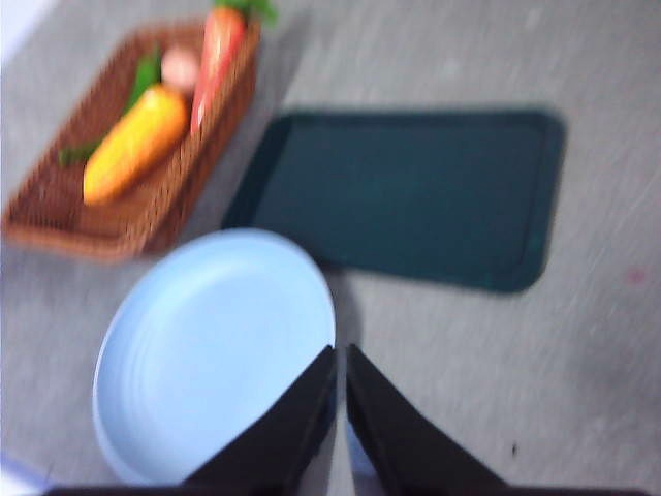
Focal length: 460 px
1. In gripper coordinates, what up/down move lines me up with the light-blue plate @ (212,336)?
down: 5.2 inches
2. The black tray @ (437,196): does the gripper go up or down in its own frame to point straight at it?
down
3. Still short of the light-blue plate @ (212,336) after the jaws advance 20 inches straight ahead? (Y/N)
N
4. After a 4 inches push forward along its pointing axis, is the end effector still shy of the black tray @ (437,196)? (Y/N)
Y
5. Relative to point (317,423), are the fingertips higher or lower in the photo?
higher
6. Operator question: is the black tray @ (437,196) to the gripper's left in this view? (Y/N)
N
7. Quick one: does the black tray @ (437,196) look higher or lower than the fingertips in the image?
higher
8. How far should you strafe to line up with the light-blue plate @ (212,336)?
left: 4.1 inches
